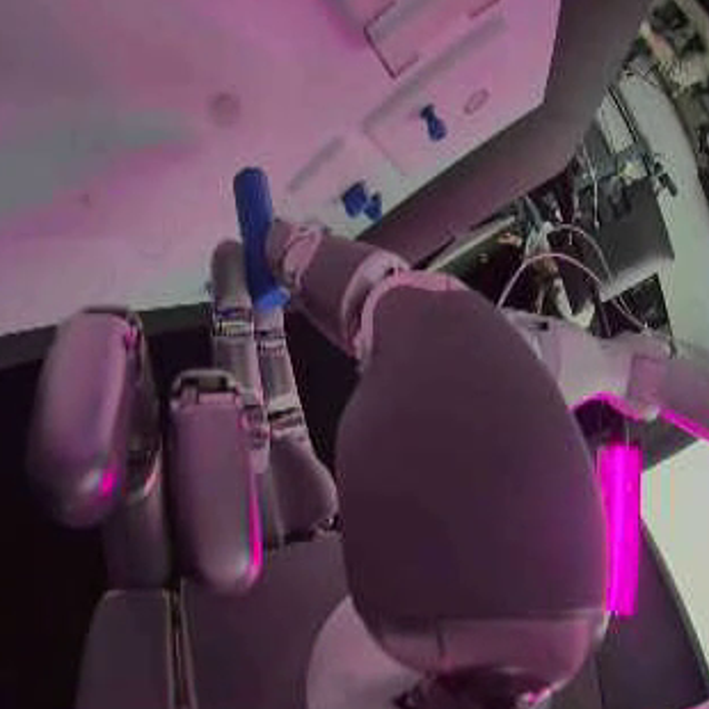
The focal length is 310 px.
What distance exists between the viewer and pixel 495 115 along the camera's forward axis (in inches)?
9.84

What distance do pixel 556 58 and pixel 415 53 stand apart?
186 millimetres

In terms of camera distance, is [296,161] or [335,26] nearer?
[335,26]

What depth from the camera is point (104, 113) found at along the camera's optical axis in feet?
0.29

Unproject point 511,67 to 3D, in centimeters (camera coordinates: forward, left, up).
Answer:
(18.9, -12.8, 18.4)

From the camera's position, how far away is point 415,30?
120 mm

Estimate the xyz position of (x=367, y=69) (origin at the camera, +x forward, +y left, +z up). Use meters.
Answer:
(0.149, -0.009, 0.131)

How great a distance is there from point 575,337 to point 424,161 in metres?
0.31

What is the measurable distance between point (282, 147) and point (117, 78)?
0.11 meters

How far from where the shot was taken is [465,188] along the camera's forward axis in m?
0.41

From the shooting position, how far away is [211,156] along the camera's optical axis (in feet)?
0.50

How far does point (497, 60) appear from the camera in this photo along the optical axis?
0.18 m

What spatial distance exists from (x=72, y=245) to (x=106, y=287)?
5.9 centimetres

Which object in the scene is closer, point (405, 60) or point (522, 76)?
point (405, 60)

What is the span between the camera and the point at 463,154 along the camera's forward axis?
303 millimetres

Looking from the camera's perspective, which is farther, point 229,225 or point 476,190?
point 476,190

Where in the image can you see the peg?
(255, 236)

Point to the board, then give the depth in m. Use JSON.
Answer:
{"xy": [115, 65], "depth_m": 0.076}

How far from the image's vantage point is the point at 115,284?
0.638 feet
